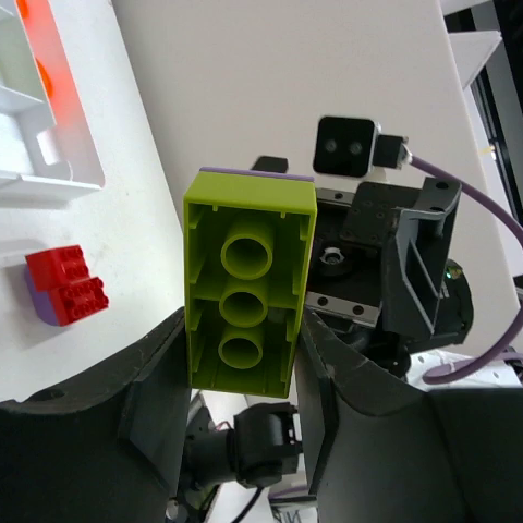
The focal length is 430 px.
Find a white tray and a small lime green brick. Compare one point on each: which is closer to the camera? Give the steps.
White tray: pixel (26, 153), depth ≈ 39.6 cm
Small lime green brick: pixel (248, 223), depth ≈ 11.1 cm
Compare the depths: 11.1 < 39.6
Closer: small lime green brick
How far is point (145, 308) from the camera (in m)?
0.555
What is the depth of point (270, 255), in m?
0.110
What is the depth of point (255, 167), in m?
0.280
